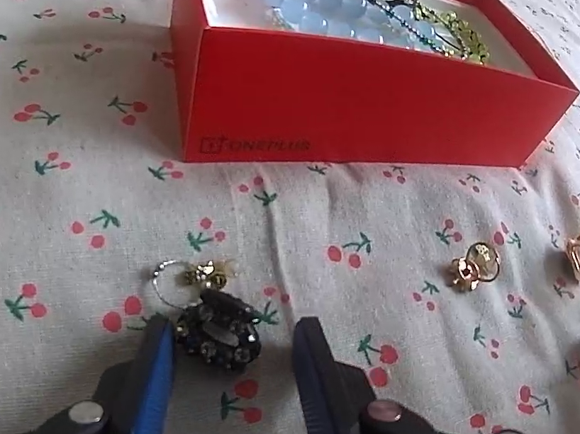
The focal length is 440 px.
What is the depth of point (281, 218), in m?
0.148
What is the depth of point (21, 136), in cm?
14.4
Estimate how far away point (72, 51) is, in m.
0.174
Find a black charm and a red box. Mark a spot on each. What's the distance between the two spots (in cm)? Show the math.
Black charm: pixel (216, 330), depth ≈ 11.5 cm
Red box: pixel (259, 94), depth ≈ 13.4 cm
Gap across the image ≈ 7.1 cm
Depth gap = 13.4 - 11.5 = 1.9 cm
Straight-line distance = sqrt(gap across the image^2 + depth gap^2) = sqrt(7.1^2 + 1.9^2) = 7.3 cm
